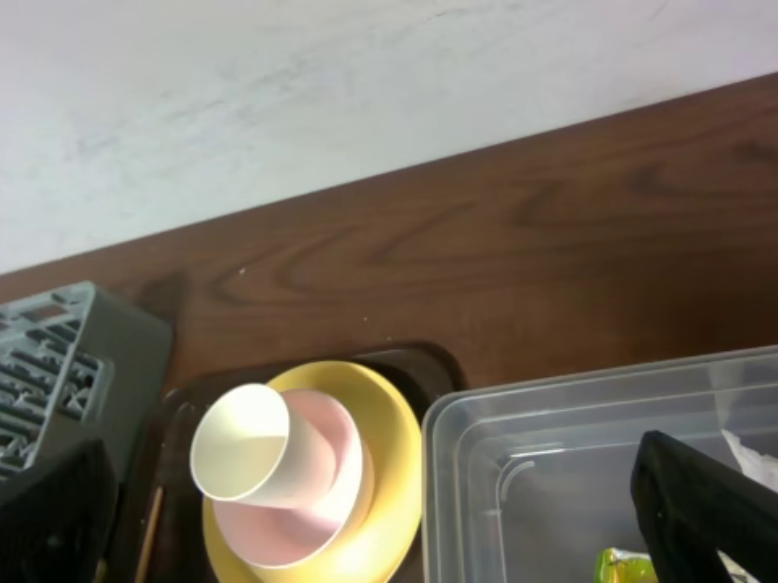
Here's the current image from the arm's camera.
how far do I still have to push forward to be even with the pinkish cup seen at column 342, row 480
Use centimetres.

20.0 centimetres

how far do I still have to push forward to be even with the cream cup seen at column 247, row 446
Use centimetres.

19.6 centimetres

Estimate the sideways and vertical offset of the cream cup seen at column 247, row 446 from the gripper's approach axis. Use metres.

0.077 metres to the left, 0.164 metres down

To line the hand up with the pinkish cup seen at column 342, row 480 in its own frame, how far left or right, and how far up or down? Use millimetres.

15 millimetres to the left, 196 millimetres down

